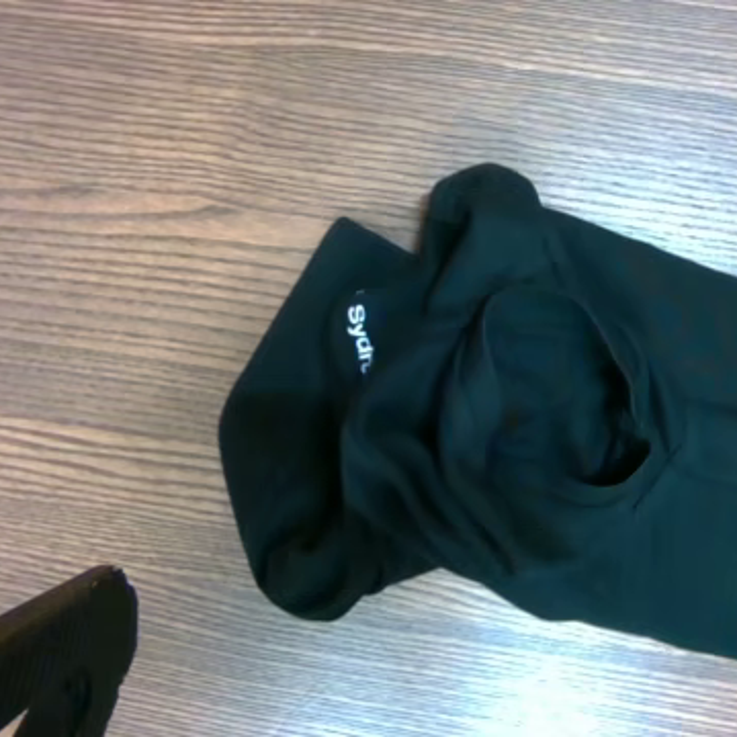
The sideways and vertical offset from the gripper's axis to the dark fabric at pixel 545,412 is 4.4 centimeters right and 8.9 centimeters down.
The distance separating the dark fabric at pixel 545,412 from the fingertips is 23.5 centimeters.
